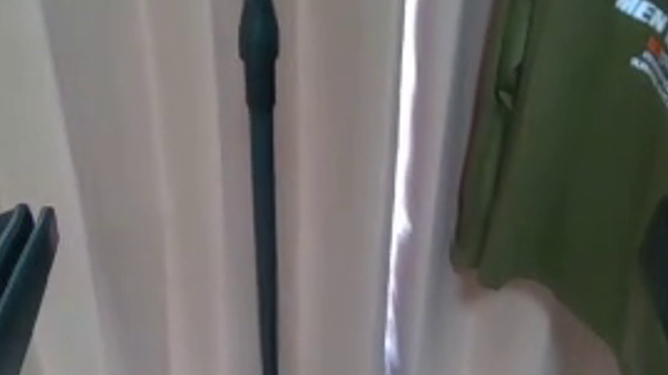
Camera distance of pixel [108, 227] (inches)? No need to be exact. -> That's 39in.
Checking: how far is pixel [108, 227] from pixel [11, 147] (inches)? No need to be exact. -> That's roughly 6in.
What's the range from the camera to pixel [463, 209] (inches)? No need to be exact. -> That's 39in.
